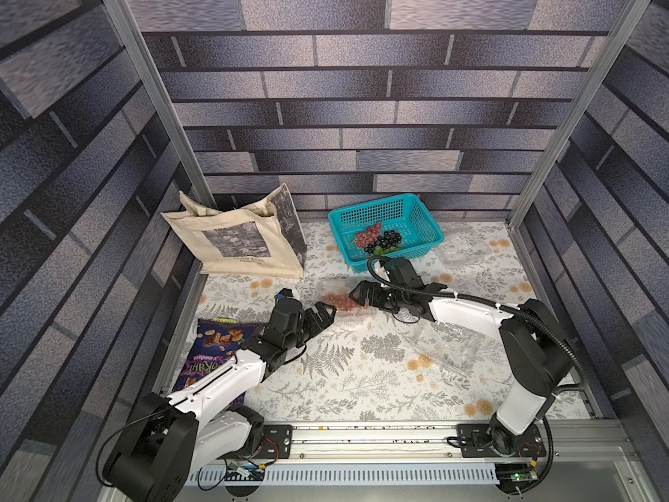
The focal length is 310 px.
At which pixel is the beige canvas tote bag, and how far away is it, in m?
(266, 237), 0.949 m
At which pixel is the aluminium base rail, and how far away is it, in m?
(403, 461), 0.748 m
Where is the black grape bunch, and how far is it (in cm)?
(389, 238), 113.3 cm
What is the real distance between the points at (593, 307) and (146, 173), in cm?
128.3
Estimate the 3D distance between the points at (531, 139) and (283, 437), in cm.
114.1
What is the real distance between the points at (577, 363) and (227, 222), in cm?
83.2
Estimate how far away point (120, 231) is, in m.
0.744
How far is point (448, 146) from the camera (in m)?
1.040
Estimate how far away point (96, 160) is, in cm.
67.3
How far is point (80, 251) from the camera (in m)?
0.634
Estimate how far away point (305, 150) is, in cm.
104.4
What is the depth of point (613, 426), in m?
0.804
